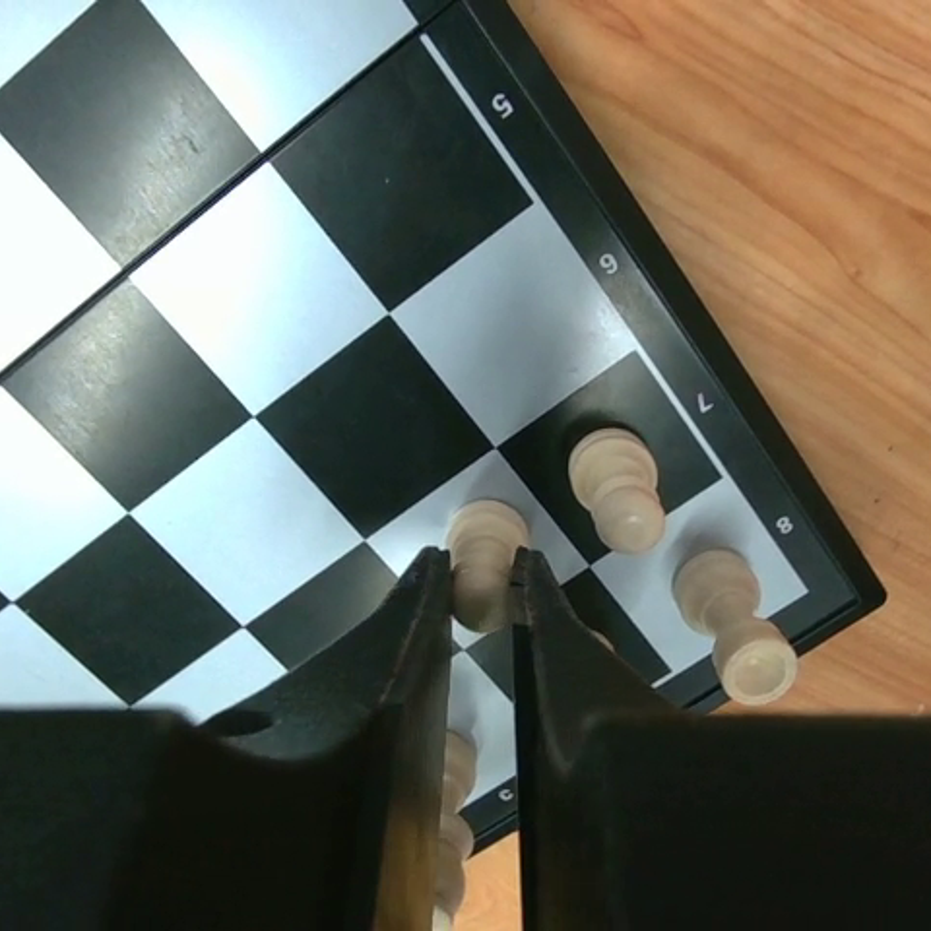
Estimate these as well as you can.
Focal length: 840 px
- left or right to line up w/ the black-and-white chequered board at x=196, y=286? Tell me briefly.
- Going by the photo, left.
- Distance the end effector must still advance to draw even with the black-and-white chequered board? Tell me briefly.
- The black-and-white chequered board: 33 millimetres.
